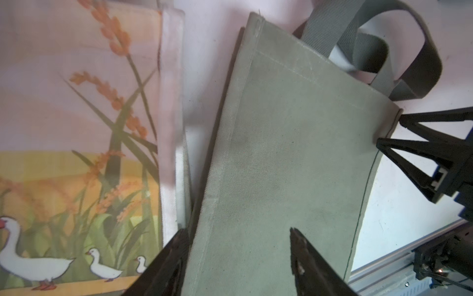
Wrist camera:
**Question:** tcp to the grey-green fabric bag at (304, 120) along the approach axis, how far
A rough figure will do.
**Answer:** Approximately 96 millimetres.

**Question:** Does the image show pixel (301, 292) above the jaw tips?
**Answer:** No.

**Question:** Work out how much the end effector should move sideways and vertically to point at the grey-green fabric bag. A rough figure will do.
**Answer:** Right 67 millimetres and up 34 millimetres.

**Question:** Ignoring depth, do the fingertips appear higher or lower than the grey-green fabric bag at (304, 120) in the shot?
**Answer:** Lower.

